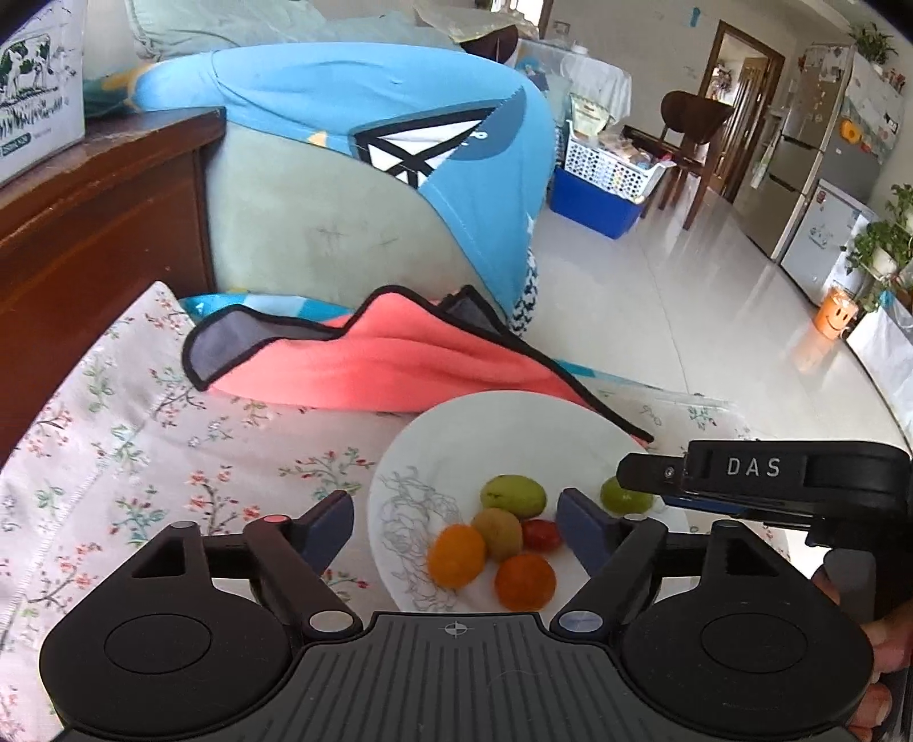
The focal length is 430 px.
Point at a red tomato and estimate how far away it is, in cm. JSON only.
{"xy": [540, 534], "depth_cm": 22.5}
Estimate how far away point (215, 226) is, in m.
0.358
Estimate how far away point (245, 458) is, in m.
0.246
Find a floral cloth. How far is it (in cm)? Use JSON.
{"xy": [128, 452], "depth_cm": 22.7}
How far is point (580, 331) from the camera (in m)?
1.027
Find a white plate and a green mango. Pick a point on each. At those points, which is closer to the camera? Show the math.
White plate: at (432, 475), depth ~ 25.7 cm
Green mango: at (521, 495), depth ~ 23.3 cm
Depths: 23.3 < 25.7
Closer to the camera: green mango
